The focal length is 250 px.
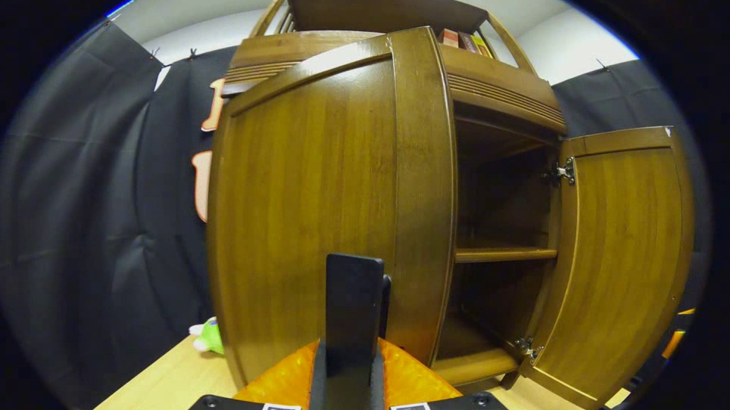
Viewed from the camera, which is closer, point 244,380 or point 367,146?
point 367,146

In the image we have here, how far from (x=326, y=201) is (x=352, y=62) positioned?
5.04 inches

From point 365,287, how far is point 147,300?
1.06 metres

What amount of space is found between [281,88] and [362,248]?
0.622ft

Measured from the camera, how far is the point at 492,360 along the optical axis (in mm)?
374

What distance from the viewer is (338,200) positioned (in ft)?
0.53

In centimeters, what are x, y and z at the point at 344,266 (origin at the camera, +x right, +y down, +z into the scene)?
(-0.9, 3.0, 10.1)

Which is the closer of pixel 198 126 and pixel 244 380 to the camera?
pixel 244 380

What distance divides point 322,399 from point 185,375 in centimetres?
62.8

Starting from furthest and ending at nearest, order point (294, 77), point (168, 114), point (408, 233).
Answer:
1. point (168, 114)
2. point (294, 77)
3. point (408, 233)

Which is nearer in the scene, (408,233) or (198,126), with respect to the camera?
(408,233)

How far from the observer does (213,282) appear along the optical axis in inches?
10.46

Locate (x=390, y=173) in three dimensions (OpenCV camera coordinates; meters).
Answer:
(0.015, -0.022, 0.145)

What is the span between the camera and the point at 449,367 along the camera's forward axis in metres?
0.38

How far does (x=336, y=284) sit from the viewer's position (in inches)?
3.97

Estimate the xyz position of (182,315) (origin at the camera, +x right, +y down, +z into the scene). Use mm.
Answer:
(-792, 525, 721)

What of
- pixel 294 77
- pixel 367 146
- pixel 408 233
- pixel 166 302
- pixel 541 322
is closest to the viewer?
pixel 408 233

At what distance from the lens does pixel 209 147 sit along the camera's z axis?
31.35 inches

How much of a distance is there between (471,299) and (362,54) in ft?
2.51

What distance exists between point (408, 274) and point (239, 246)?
0.20m

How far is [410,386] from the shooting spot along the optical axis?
7.0 centimetres

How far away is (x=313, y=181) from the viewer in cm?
17.4

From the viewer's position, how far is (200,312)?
813mm
